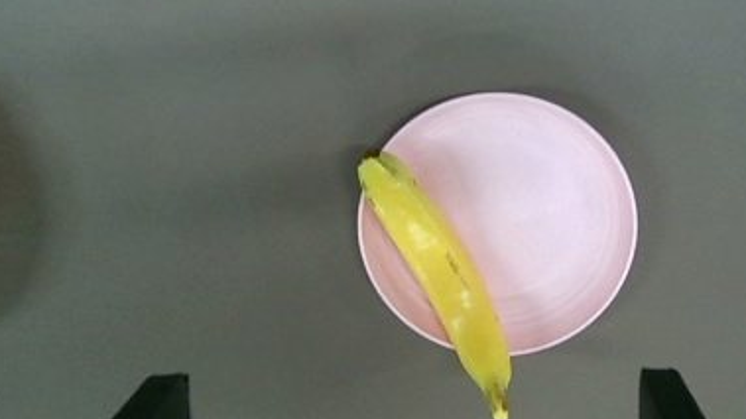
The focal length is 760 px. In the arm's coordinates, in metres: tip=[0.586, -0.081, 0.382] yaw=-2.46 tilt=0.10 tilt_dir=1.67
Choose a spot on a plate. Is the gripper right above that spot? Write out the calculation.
Plate: pixel (544, 199)
Going straight down, the gripper lands at: (474, 84)
Offset right in the image ~ 0.050 m
Offset up in the image ~ -0.084 m
Image right, in the arm's axes = (cos(yaw), sin(yaw)) = (cos(-2.46), sin(-2.46)) = (-0.777, -0.630)
Image up, in the arm's axes = (-sin(yaw), cos(yaw)) = (0.630, -0.777)
Move = offset right * image right + offset up * image up = 0.050 * (-0.777, -0.630) + (-0.084) * (0.630, -0.777) = (-0.092, 0.034) m
New position = tip + move = (0.586, -0.081) + (-0.092, 0.034) = (0.494, -0.047) m
Distance to move = sqrt((-0.092)**2 + 0.034**2) = 0.098 m
Lined up (within 0.02 m)? 0.098 >= 0.02, so no
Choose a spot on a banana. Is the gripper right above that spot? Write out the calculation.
Banana: pixel (435, 278)
Going straight down, the gripper lands at: (474, 84)
Offset right in the image ~ -0.026 m
Offset up in the image ~ -0.129 m
Image right, in the arm's axes = (cos(yaw), sin(yaw)) = (cos(-2.46), sin(-2.46)) = (-0.777, -0.630)
Image up, in the arm's axes = (-sin(yaw), cos(yaw)) = (0.630, -0.777)
Move = offset right * image right + offset up * image up = -0.026 * (-0.777, -0.630) + (-0.129) * (0.630, -0.777) = (-0.061, 0.117) m
New position = tip + move = (0.586, -0.081) + (-0.061, 0.117) = (0.525, 0.036) m
Distance to move = sqrt((-0.061)**2 + 0.117**2) = 0.132 m
Lined up (within 0.02 m)? 0.132 >= 0.02, so no
